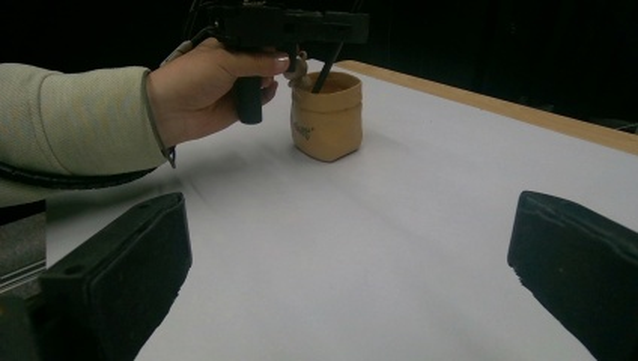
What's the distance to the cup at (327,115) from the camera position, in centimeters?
approximately 32.7 cm
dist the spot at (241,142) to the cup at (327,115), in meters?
approximately 0.136 m
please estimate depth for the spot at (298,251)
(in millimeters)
approximately 254 mm
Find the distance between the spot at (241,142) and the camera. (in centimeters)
approximately 41.2 cm
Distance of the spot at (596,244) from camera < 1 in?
no
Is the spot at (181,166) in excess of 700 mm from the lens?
no
